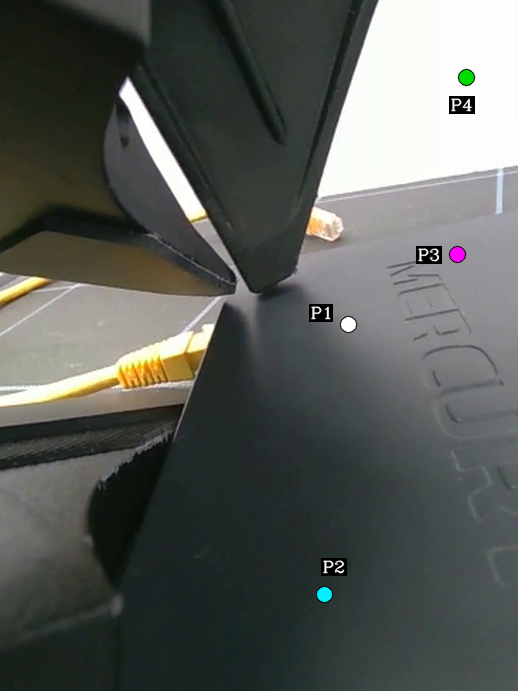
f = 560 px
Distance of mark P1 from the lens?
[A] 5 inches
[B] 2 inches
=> [A]
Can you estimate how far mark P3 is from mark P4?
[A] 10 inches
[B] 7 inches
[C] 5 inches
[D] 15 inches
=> [A]
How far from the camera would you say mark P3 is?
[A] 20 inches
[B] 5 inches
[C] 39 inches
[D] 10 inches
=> [B]
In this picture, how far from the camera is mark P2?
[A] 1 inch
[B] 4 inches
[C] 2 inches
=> [C]
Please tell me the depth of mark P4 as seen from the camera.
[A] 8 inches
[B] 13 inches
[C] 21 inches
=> [B]
